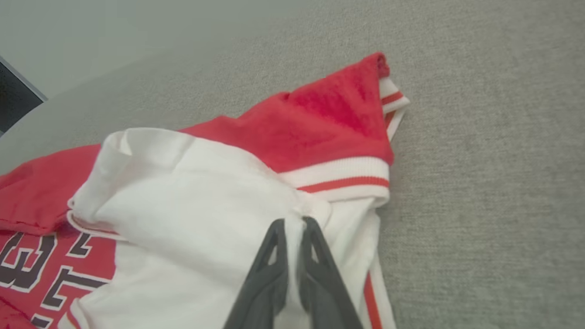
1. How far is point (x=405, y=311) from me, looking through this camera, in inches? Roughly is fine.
4
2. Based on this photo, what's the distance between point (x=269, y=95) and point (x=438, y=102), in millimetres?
107
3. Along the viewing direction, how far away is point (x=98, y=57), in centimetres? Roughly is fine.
85
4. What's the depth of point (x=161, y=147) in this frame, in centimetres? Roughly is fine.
13
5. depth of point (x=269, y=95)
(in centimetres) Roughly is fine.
21
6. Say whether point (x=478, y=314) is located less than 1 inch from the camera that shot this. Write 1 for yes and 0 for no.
0
